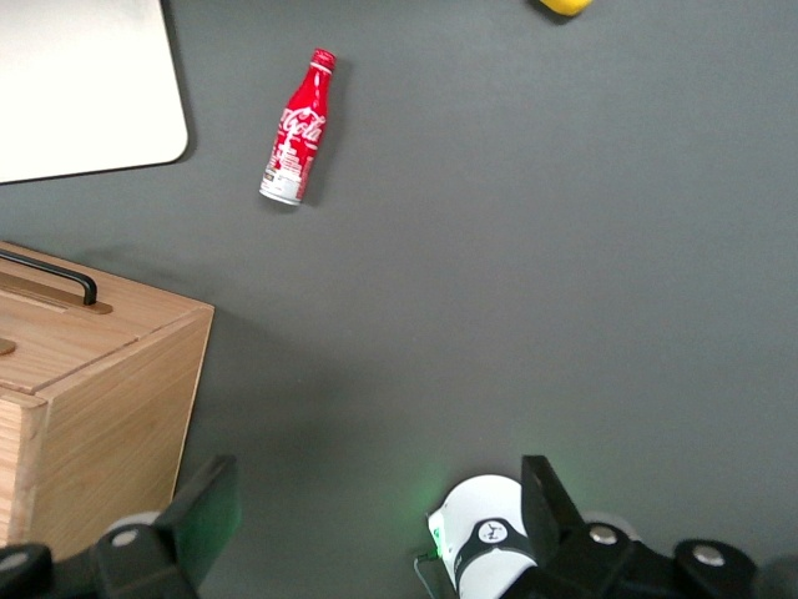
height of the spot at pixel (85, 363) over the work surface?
233 millimeters
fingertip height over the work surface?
519 millimeters
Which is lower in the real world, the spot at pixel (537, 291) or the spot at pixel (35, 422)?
the spot at pixel (537, 291)
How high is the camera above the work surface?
658 millimeters
